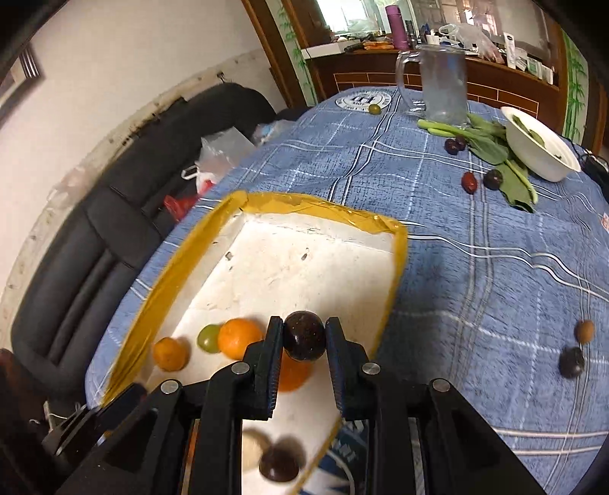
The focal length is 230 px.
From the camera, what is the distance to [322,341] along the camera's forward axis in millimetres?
110

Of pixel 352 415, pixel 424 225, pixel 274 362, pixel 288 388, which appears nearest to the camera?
pixel 352 415

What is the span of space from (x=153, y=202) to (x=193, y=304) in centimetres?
77.9

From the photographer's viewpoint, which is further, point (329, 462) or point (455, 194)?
point (455, 194)

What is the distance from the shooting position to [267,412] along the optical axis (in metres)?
0.065

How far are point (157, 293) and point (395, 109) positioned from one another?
492 millimetres

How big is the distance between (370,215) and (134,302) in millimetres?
294

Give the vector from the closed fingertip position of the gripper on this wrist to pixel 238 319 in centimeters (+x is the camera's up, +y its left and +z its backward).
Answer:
(-0.7, 5.0, -4.4)

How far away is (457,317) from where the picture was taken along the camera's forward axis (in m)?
0.127

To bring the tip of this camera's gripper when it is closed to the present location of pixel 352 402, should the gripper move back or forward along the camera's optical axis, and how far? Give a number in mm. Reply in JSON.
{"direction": "back", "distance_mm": 63}

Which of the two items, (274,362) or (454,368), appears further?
(454,368)

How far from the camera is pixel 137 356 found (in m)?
0.175

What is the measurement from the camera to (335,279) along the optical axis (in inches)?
7.72

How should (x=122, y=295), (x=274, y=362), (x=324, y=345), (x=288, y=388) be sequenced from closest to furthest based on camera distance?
(x=274, y=362)
(x=324, y=345)
(x=288, y=388)
(x=122, y=295)

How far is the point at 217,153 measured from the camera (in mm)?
595

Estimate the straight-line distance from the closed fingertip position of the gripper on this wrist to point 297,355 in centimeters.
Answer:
2.2

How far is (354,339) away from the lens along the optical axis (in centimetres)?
16.2

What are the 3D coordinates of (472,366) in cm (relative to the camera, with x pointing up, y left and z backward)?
(-7.2, -11.9, -11.7)

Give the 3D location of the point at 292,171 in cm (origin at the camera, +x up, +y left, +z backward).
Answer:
(12.6, 1.2, -30.4)

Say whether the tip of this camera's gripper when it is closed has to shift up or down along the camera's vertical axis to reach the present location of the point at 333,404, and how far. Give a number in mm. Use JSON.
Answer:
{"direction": "down", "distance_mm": 61}

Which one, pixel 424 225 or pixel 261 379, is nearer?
pixel 261 379

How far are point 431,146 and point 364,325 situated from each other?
0.278 meters

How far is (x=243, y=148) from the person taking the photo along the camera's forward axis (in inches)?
25.36

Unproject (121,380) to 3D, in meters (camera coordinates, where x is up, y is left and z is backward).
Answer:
(-0.115, 0.176, -0.157)

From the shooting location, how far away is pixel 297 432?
0.436 ft

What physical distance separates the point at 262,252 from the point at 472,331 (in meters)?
0.202
